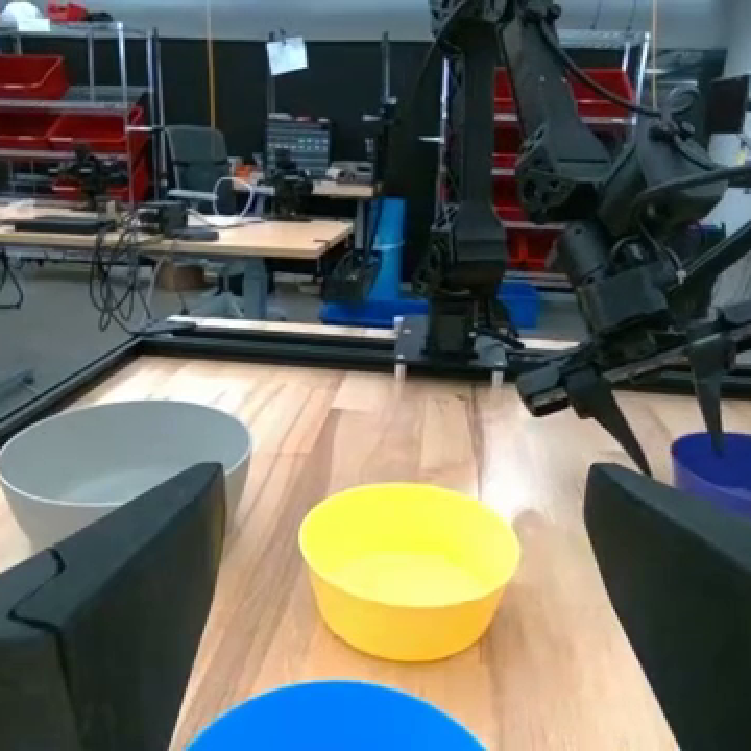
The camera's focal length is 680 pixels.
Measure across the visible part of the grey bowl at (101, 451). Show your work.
Real size ≈ 15.0 cm
Opposite edges: (2, 486), (249, 453)
Apparent size = √((249 - 2)² + (486 - 453)²) = 249 px
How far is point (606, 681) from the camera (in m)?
0.336
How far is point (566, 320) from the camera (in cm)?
361.0
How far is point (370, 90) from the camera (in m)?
3.946
